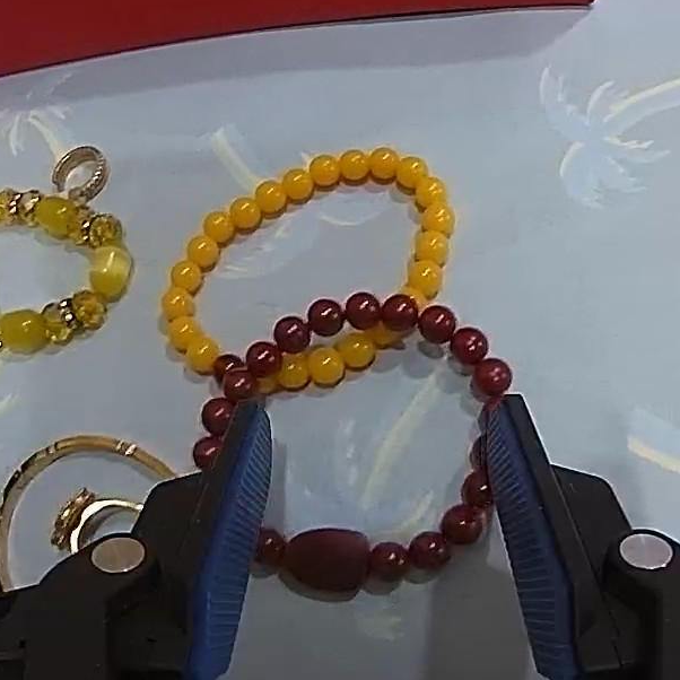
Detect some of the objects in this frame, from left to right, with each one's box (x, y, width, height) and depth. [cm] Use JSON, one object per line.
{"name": "gold ring", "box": [50, 488, 93, 65], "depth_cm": 13.5}
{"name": "yellow bead bracelet", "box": [160, 147, 295, 228], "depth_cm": 16.8}
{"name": "dark red bead bracelet", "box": [192, 293, 321, 300], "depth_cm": 14.9}

